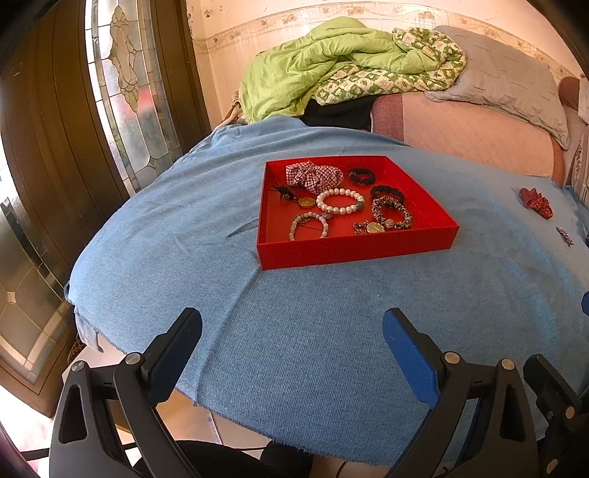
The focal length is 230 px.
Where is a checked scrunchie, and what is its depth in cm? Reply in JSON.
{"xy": [313, 177], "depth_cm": 33.9}
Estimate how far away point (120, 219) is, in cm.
36.5
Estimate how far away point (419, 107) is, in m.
0.516
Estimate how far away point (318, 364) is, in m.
0.160
